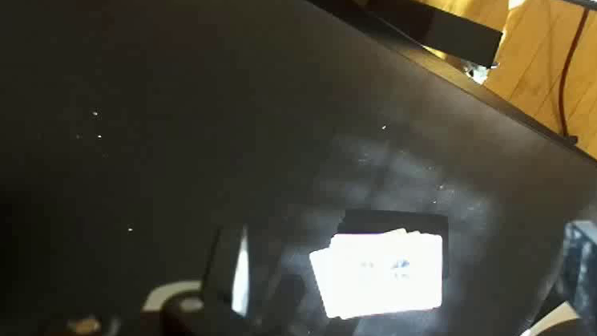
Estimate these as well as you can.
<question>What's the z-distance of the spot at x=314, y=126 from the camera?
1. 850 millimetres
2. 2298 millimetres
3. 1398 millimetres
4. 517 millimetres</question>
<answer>4. 517 millimetres</answer>
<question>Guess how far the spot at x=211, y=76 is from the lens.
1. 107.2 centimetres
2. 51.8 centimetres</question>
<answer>2. 51.8 centimetres</answer>
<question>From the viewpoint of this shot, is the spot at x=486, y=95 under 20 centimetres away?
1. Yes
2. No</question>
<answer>2. No</answer>
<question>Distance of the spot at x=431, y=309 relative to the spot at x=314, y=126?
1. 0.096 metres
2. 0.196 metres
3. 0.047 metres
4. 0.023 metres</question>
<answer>2. 0.196 metres</answer>
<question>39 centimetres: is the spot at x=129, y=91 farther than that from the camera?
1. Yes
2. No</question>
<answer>1. Yes</answer>
